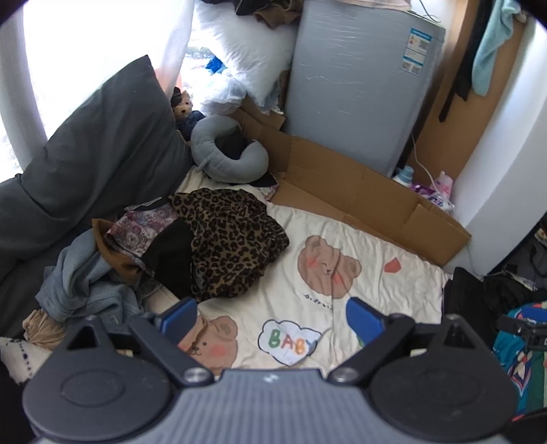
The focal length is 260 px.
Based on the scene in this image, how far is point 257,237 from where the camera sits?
2.179 ft

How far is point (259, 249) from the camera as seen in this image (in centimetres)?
65.3

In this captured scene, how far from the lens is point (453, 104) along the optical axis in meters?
0.683

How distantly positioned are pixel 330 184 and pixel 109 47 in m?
0.811

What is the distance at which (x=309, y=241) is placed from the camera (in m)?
0.811

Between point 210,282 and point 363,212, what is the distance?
59.3 centimetres

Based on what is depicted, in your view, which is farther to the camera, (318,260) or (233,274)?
(318,260)

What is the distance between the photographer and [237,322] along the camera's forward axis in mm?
600

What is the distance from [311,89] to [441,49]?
43.3cm

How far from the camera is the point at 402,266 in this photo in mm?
809

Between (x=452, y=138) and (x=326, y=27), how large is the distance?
2.055 feet

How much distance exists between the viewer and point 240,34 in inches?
19.14

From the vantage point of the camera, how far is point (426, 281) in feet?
2.530

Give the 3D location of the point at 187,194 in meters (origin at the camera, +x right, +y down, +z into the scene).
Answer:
(-0.220, -0.102, 0.613)

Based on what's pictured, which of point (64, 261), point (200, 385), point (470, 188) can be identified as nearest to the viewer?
point (200, 385)

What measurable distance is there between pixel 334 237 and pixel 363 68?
54.3 cm

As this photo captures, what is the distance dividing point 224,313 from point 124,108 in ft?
1.690

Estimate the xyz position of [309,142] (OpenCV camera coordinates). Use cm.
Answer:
(11.2, -31.8, 83.3)

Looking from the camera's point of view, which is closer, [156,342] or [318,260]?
[156,342]

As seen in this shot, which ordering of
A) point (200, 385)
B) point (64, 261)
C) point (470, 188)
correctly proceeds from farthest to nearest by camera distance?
point (470, 188) > point (64, 261) > point (200, 385)

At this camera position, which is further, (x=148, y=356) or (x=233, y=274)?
(x=233, y=274)

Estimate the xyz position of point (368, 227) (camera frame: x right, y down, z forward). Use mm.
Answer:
(338, -31, 907)

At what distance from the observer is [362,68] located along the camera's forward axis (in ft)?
1.905
